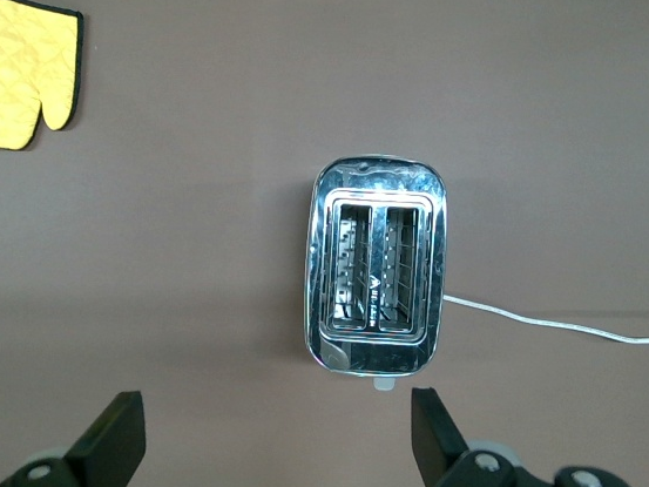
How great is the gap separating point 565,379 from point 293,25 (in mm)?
674

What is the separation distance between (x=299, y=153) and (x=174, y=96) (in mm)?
211

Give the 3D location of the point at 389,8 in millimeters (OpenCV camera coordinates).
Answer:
(97, -354, 677)

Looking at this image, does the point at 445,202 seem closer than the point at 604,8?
Yes

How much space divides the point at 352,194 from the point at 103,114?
17.09 inches

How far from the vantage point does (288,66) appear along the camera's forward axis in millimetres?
678

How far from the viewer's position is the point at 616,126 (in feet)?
2.250

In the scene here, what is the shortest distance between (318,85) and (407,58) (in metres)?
0.140

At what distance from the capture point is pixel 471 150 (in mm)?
685

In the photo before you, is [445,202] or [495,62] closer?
[445,202]

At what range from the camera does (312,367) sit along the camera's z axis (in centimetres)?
69.4

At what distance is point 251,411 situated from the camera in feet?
2.282

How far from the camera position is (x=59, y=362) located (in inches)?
27.17

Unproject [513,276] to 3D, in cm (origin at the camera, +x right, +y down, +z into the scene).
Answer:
(28.3, 4.9, 69.2)

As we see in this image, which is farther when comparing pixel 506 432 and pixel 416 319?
pixel 506 432

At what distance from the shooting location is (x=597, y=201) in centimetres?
69.0

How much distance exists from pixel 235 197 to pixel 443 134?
327 millimetres

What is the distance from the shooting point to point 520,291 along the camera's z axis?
693 millimetres

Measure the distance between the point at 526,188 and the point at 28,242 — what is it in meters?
0.765

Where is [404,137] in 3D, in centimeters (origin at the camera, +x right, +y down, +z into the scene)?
(12.0, -15.9, 68.3)

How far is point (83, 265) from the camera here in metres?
0.685
